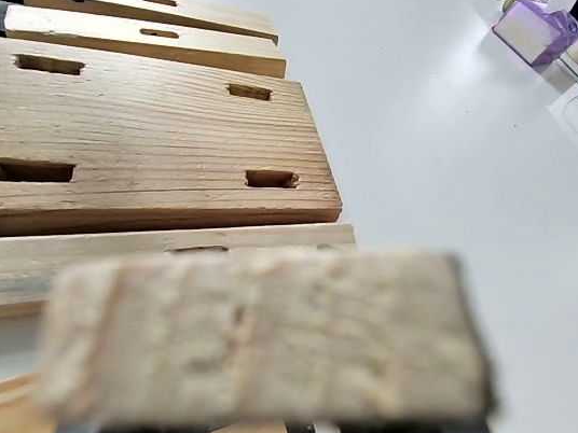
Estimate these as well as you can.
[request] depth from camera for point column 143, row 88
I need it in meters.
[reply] about 0.220 m
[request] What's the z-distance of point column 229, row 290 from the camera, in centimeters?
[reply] about 6.6 cm
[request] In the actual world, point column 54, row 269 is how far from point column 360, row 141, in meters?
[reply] about 0.251 m
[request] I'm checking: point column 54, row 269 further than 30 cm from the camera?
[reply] no
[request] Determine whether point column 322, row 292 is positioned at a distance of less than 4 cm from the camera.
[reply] no
